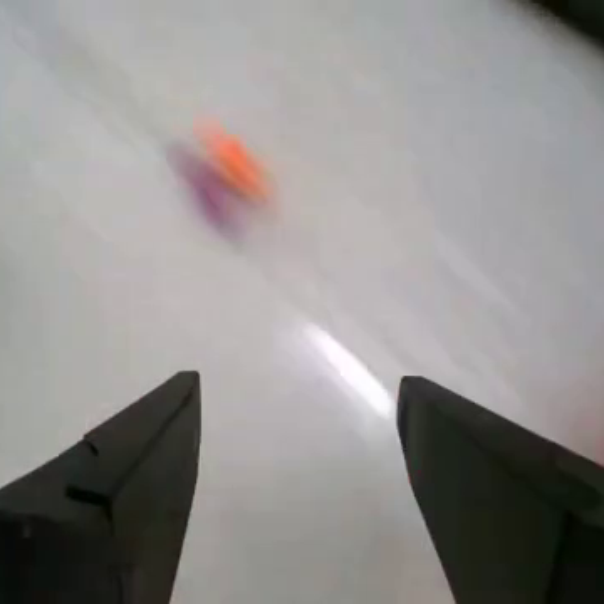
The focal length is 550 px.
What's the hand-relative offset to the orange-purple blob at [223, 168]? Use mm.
left 25 / up 27 / forward 152

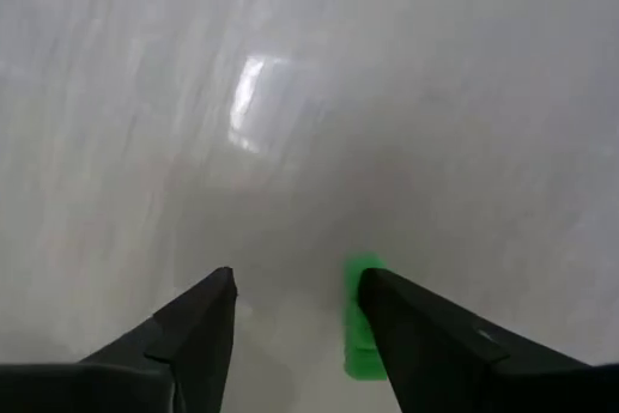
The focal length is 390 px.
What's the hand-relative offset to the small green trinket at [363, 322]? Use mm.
right 16 / down 7 / back 8

